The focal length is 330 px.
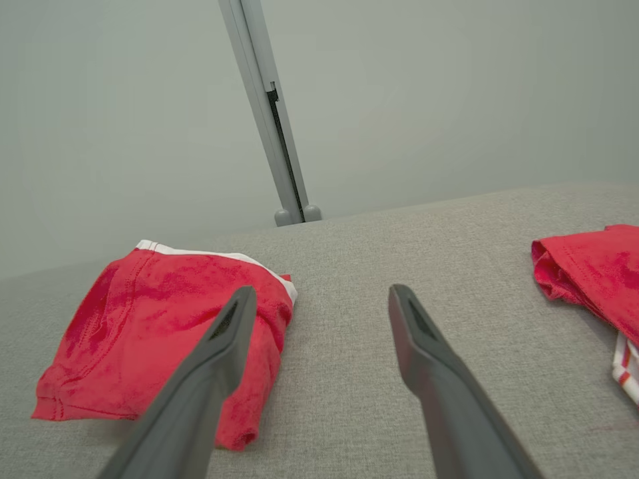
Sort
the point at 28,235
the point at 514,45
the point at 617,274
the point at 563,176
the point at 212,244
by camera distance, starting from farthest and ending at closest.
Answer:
1. the point at 28,235
2. the point at 563,176
3. the point at 514,45
4. the point at 212,244
5. the point at 617,274

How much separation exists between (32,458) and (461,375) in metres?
0.29

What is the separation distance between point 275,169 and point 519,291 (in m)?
0.58

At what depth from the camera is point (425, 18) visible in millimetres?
582

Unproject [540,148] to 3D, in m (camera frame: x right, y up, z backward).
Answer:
(0.455, 0.188, -0.688)

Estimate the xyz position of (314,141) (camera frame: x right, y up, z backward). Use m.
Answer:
(-0.011, 0.202, -0.699)

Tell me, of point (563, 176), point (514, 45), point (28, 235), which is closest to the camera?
point (514, 45)

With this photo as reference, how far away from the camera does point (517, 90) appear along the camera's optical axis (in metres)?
0.63

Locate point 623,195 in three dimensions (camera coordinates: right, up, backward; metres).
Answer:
(0.336, 0.049, -0.360)

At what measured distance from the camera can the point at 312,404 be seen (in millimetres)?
199

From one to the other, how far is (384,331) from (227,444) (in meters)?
0.13

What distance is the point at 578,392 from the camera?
176mm

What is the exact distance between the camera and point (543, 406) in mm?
174

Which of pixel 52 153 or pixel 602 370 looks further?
pixel 52 153

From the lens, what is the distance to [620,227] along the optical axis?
0.27 metres

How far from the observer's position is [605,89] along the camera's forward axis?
2.044ft

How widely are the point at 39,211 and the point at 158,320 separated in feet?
2.79

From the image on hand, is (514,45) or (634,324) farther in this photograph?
(514,45)

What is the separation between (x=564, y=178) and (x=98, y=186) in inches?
41.40

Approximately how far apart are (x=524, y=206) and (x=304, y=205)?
493 mm

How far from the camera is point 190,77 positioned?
643mm

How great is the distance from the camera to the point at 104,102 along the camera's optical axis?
67.0 centimetres

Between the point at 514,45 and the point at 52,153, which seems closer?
the point at 514,45
